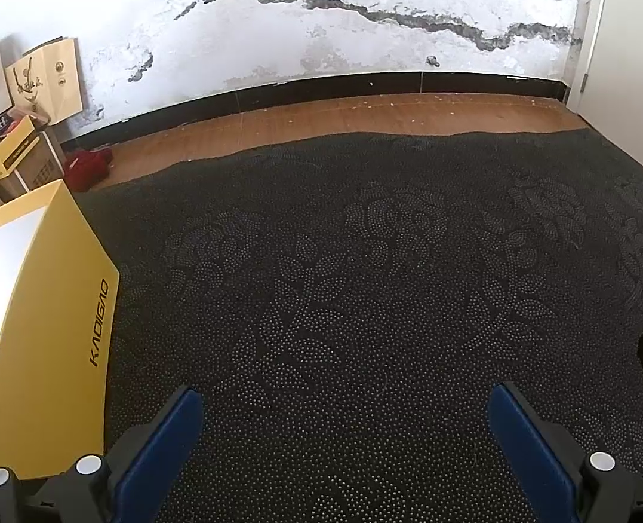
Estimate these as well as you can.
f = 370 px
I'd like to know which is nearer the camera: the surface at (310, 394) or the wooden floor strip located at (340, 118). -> the surface at (310, 394)
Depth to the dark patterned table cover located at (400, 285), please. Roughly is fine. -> around 26 cm
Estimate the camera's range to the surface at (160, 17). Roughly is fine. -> around 108 cm
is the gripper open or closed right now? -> it's open, with a wide gap between the two jaws.
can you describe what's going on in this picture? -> a gripper with blue pads is held over a dark cloth with a dotted floral pattern. there's a yellow box on the left, with some cardboard boxes and something red behind it. at the back is a white wall with cracked, peeling paint and a black baseboard.
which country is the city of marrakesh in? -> morocco
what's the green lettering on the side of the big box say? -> the lettering is black, and it says kadigao
